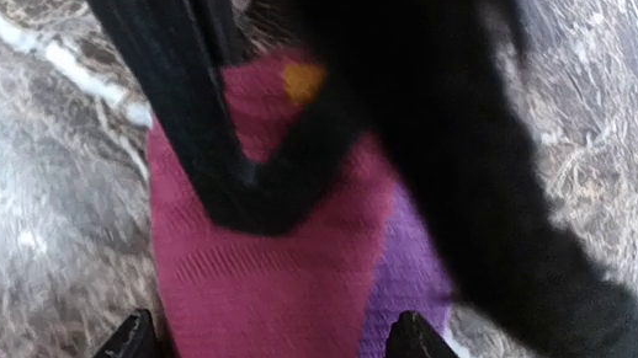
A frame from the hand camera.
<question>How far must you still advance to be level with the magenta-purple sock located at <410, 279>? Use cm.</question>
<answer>3 cm</answer>
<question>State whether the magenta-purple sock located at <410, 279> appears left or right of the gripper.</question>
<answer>right</answer>
